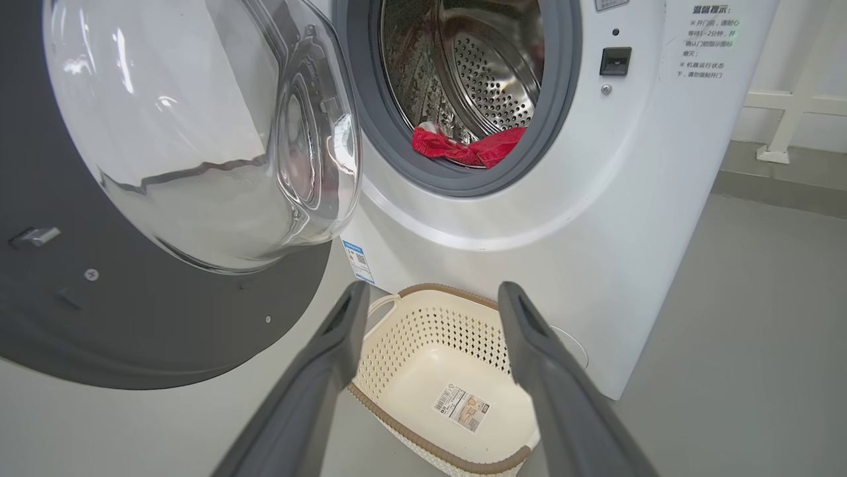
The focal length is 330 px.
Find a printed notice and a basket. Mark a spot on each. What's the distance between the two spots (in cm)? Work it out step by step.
Printed notice: at (460, 406), depth ≈ 55.6 cm
Basket: at (433, 385), depth ≈ 59.6 cm
Offset across the image ≈ 4.9 cm
Depth offset = 59.6 − 55.6 = 4.0 cm
Distance = √(offset across the image² + depth offset²) = √(4.9² + 4.0²) = 6.3 cm
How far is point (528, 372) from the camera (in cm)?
8.2
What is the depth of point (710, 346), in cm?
57.1
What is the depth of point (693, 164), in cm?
26.7
